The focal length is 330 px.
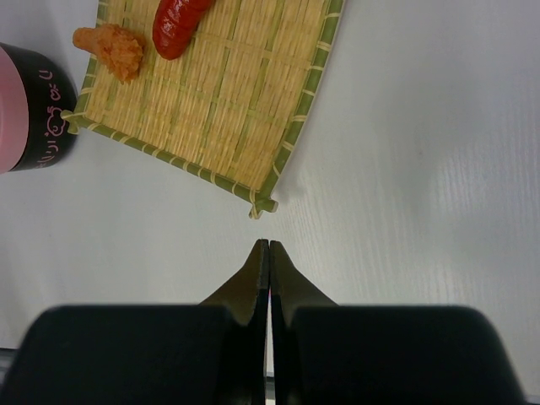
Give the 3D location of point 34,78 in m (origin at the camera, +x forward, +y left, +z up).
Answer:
(0.288, 0.211, 0.113)

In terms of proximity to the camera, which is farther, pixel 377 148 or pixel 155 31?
pixel 155 31

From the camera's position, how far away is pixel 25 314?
1.451 feet

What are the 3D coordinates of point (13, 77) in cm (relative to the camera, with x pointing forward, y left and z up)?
(27.4, 21.8, 10.8)

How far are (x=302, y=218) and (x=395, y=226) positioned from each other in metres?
0.068

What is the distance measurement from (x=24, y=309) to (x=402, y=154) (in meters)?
0.506

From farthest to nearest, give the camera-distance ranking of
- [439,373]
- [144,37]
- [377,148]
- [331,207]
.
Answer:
[144,37], [331,207], [377,148], [439,373]

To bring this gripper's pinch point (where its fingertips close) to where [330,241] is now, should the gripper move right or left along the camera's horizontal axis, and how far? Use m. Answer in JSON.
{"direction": "right", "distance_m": 0.045}

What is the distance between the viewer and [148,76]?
0.281 meters

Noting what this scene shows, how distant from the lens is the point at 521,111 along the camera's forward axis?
19.0 centimetres

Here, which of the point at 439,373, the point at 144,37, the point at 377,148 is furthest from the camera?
the point at 144,37

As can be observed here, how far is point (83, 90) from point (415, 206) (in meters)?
0.296

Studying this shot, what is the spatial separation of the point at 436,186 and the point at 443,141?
2.9 cm

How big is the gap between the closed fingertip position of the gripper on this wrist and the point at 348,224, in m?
0.109

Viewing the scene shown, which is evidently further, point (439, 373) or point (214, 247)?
point (214, 247)

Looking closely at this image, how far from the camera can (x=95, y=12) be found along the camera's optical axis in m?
0.298

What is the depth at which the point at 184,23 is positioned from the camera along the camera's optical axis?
24.0 centimetres

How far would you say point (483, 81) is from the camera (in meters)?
0.194

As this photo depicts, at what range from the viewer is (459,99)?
0.200 meters

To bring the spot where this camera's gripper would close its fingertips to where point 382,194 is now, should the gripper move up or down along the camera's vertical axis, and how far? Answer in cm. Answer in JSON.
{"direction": "up", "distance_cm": 2.7}

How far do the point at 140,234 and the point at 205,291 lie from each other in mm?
88

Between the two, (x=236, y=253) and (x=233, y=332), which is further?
(x=236, y=253)

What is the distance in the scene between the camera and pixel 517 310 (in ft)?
0.687

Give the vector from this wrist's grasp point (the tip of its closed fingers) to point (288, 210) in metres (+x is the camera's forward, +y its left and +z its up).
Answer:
(0.110, -0.013, 0.016)

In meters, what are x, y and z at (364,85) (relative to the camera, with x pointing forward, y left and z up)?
(0.220, -0.061, 0.081)

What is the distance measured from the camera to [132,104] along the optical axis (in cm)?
29.1

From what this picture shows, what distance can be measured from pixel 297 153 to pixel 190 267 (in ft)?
0.493
